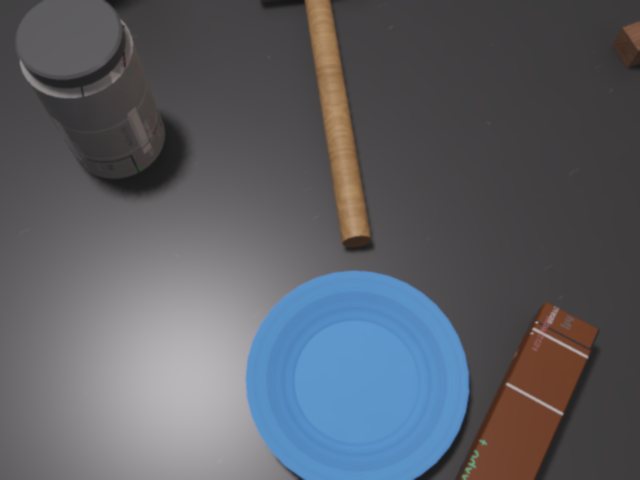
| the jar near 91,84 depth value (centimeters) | 53 |
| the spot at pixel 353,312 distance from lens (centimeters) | 60 |
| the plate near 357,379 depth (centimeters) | 58 |
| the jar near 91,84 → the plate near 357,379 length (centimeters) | 30 |
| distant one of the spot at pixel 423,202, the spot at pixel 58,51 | spot at pixel 423,202 |
